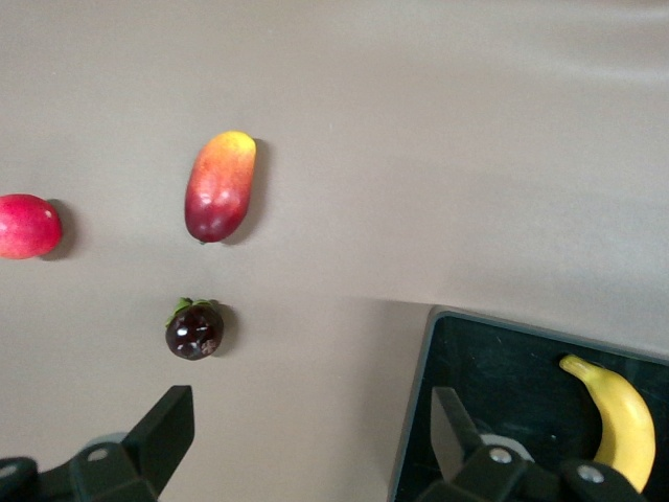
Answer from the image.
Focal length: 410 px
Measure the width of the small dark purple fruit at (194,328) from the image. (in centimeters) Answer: about 5.8 cm
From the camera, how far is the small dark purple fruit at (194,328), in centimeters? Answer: about 42.0 cm
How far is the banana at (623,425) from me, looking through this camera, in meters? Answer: about 0.374 m
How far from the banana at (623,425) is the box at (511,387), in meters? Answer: about 0.099 m
